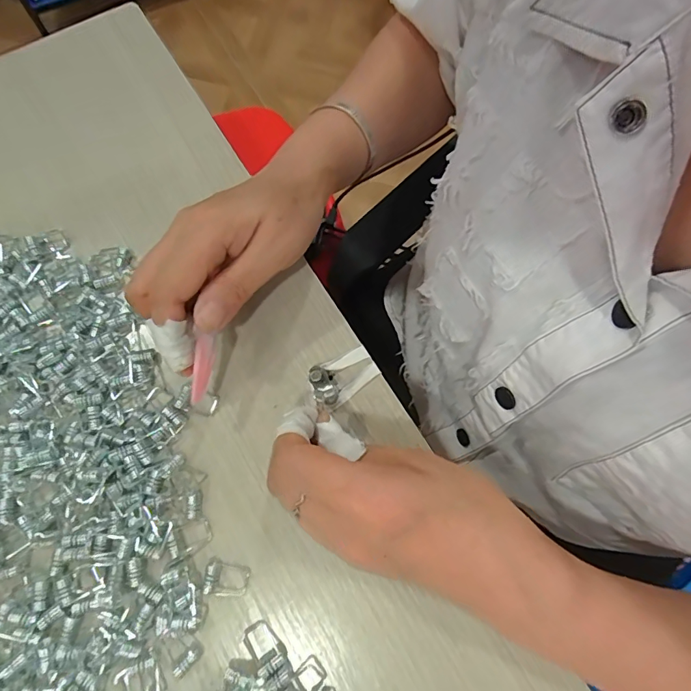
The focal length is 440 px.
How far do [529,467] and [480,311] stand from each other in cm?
12.5

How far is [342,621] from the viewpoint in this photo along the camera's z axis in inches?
9.08

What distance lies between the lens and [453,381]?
325 millimetres

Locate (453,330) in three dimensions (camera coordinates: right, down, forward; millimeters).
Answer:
(70, -10, 287)

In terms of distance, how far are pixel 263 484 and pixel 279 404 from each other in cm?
4.6

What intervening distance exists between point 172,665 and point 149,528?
6.8 centimetres

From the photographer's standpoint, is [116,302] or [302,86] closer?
[116,302]

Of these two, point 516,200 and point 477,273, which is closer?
point 516,200

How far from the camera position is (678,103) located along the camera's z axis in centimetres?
14.6

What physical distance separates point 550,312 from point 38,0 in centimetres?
170.8

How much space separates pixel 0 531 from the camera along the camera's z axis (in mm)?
234

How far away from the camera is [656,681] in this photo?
7.28 inches

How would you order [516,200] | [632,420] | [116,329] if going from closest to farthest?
[632,420]
[516,200]
[116,329]

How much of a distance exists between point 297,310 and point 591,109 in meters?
0.179

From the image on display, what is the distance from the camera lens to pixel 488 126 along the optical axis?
0.220 meters

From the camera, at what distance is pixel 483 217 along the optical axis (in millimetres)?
227

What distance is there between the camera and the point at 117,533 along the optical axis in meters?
0.229

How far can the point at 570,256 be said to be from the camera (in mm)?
214

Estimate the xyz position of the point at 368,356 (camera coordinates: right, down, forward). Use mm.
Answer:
(14, 7, 269)

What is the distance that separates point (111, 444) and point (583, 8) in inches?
11.86

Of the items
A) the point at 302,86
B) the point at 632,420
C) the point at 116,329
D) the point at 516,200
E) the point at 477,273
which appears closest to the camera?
the point at 632,420

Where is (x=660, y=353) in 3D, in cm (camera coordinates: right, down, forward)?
(13.1, 0.3, 18.3)
